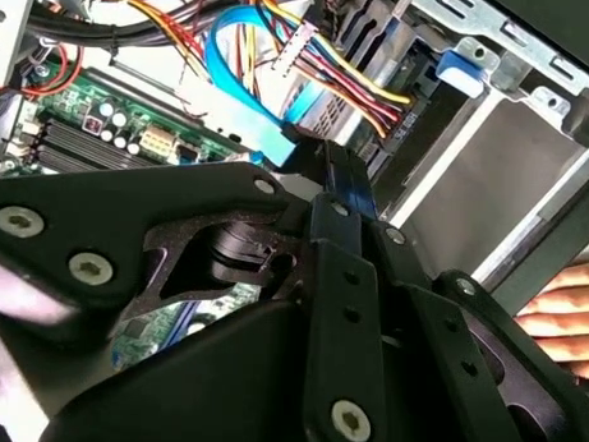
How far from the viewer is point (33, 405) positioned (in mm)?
65

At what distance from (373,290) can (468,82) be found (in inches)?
4.35

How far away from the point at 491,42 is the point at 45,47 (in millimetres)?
244

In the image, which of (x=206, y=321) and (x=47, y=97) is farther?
(x=206, y=321)

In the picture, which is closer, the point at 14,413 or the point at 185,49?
the point at 14,413

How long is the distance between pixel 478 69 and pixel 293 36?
6.7cm

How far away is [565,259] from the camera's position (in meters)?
0.204

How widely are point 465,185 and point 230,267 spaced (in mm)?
211

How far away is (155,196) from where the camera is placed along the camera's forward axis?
0.307 ft

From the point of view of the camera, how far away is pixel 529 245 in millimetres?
203

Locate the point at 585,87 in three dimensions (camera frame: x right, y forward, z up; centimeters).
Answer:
(10.3, 17.4, 4.7)

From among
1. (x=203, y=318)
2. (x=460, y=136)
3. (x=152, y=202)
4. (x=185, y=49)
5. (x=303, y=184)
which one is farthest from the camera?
(x=203, y=318)

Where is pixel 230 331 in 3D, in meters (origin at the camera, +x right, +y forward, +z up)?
(-0.010, 0.081, -0.017)

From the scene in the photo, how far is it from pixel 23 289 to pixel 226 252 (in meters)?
0.051

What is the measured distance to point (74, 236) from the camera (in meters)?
0.076

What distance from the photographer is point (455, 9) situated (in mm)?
155

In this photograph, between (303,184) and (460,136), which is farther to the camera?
(460,136)

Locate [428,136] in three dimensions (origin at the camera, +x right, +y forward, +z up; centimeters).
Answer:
(5.2, 19.5, 3.3)

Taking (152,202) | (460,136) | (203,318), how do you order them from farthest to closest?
(203,318), (460,136), (152,202)

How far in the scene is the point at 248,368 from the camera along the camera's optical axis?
0.076m

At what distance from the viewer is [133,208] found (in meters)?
0.087

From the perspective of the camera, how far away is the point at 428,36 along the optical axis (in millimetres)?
182

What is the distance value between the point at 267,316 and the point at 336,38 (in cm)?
22.7
